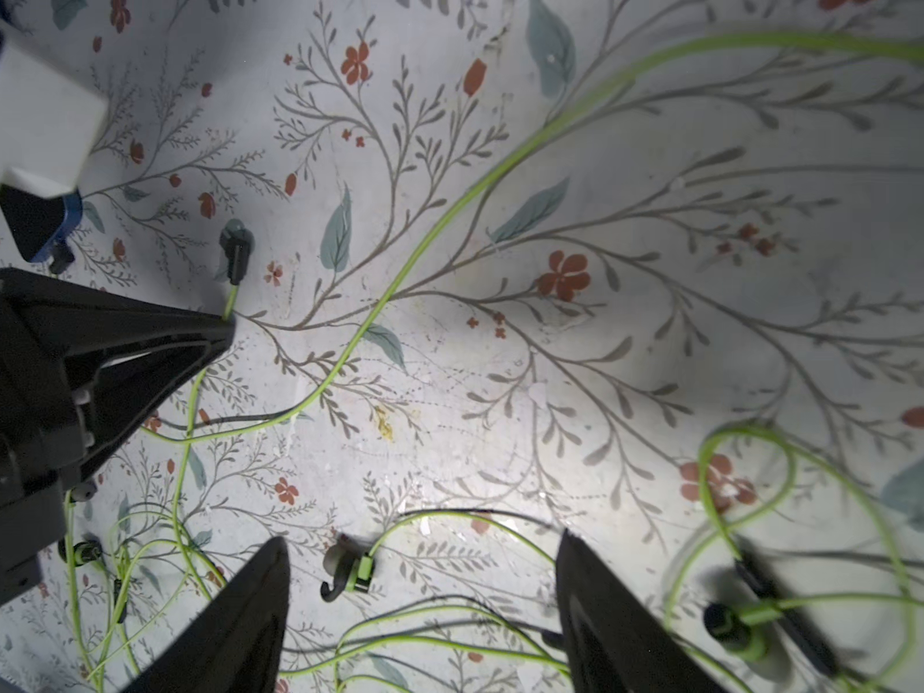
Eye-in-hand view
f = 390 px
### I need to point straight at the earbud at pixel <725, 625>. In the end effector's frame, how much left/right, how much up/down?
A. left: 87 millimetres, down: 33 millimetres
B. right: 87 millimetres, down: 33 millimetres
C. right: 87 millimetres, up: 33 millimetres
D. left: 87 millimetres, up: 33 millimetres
B

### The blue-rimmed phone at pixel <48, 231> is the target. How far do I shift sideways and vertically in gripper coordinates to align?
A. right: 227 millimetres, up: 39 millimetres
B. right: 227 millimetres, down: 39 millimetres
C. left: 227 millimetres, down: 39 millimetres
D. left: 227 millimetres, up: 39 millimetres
D

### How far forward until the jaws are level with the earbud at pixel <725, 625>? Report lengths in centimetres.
0.6 centimetres.

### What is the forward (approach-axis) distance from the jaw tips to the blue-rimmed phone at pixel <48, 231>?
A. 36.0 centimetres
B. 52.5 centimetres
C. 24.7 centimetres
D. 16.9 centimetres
D

